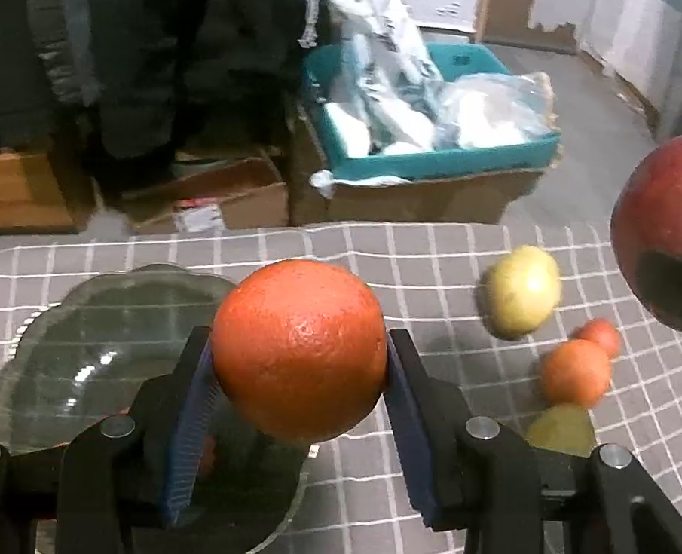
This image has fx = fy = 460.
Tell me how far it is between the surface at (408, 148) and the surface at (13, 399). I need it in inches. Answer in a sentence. That's roughly 21.5 in.
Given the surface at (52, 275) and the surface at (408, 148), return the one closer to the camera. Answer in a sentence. It's the surface at (52, 275).
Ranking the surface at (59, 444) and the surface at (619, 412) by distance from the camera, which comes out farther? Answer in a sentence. My answer is the surface at (619, 412).
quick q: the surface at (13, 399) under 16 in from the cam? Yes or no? Yes
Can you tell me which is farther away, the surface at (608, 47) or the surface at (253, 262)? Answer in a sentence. The surface at (608, 47) sits farther back.
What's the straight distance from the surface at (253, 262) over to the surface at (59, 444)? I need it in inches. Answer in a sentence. The distance is about 8.9 in.
